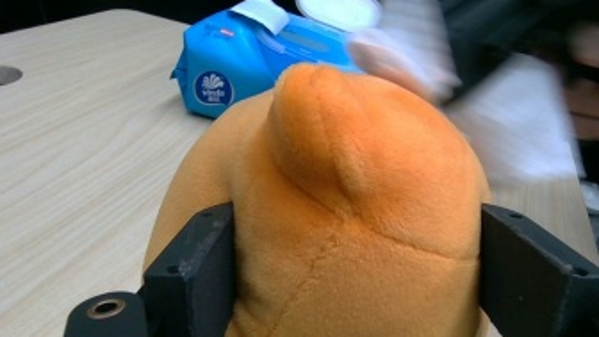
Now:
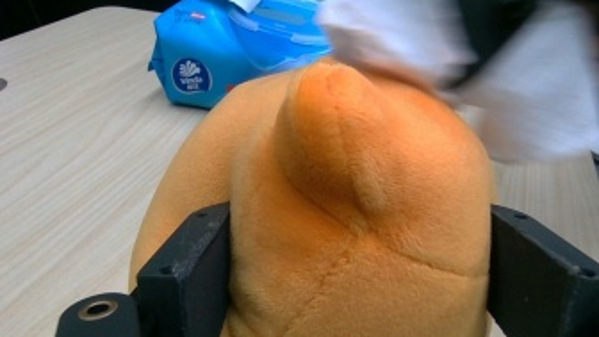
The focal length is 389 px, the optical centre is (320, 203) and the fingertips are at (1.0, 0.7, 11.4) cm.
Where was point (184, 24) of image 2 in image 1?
[213, 38]
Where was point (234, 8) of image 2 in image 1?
[262, 29]
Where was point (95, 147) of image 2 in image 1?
[112, 147]
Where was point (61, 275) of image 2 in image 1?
[77, 273]
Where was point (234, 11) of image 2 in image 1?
[262, 32]
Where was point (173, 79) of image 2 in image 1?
[195, 89]
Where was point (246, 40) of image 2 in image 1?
[272, 60]
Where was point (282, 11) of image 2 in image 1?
[307, 37]
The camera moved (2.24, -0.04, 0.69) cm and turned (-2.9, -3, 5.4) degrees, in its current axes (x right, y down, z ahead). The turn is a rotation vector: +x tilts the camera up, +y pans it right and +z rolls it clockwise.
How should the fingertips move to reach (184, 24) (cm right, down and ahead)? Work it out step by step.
In image 1: (213, 38)
Lens distortion: small
Corrected for the turn = (213, 38) rotated by (2.9, 3, -5.4) degrees = (216, 27)
Shift in x = 216 − 184 = 32 px
Pixels from centre = 216 − 320 = -104 px
Depth = (focal length × move right − pixels from centre × move ahead) / shift = (389 × 2.24 − (-104) × 0.69) / 32 = (871.36 − (-71.76)) / 32 = 943.12 / 32 = 29.5 cm
Right of the camera ≈ -10.5 cm
Down from the camera ≈ -13.8 cm
From the fingertips = (right, down, depth) − fingertips = (-10.5, -13.8, 29.5) − (1.0, 0.7, 11.4) = (-11.5, -14.5, 18.1) cm
Between the fingers? no
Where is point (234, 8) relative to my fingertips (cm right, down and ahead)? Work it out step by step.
In image 1: (262, 29)
Lens distortion: small
Corrected for the turn = (262, 29) rotated by (2.9, 3, -5.4) degrees = (264, 12)
Shift in x = 264 − 234 = 30 px
Pixels from centre = 264 − 320 = -56 px
Depth = (focal length × move right − pixels from centre × move ahead) / shift = (389 × 2.24 − (-56) × 0.69) / 30 = (871.36 − (-38.64)) / 30 = 910 / 30 = 30.3 cm
Right of the camera ≈ -6.8 cm
Down from the camera ≈ -15.4 cm
From the fingertips = (right, down, depth) − fingertips = (-6.8, -15.4, 30.3) − (1.0, 0.7, 11.4) = (-7.8, -16.1, 18.9) cm
Between the fingers? no
